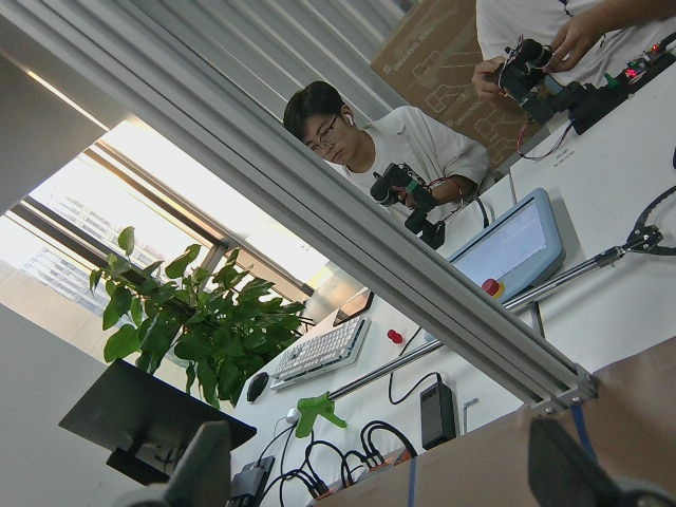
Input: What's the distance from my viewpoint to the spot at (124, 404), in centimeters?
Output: 101.0
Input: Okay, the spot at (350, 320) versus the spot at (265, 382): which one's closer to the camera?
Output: spot at (350, 320)
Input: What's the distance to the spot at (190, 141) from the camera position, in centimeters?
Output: 39.2
